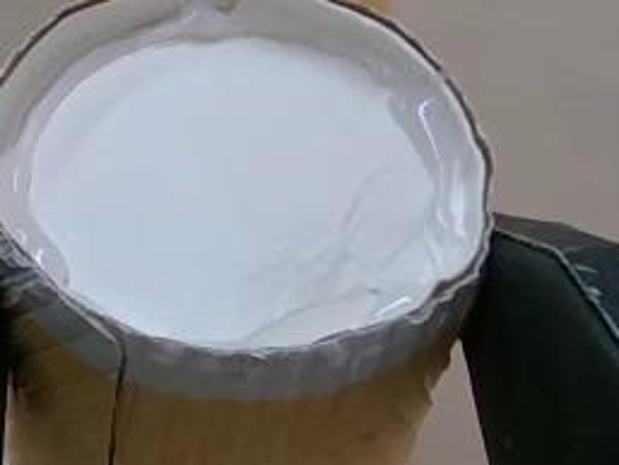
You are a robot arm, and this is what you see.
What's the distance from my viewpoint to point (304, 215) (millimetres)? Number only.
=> 94
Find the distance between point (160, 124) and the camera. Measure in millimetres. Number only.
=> 102
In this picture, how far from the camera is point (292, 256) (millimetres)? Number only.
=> 90
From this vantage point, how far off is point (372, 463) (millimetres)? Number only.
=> 98
